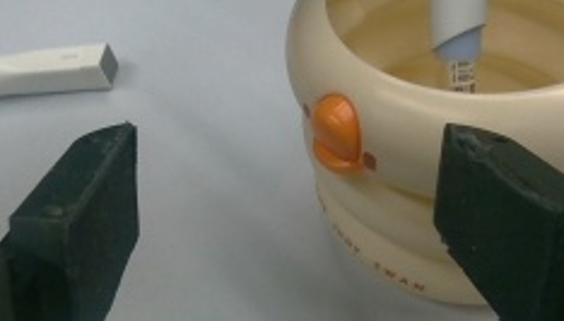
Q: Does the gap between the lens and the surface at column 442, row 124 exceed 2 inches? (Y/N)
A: Y.
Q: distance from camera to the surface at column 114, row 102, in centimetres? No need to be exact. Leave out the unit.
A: 28
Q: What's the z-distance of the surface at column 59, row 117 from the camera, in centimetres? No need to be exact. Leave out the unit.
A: 28
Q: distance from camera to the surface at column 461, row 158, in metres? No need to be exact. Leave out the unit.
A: 0.09
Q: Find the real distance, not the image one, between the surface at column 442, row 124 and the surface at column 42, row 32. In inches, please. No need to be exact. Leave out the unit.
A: 12
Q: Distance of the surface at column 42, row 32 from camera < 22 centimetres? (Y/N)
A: N.
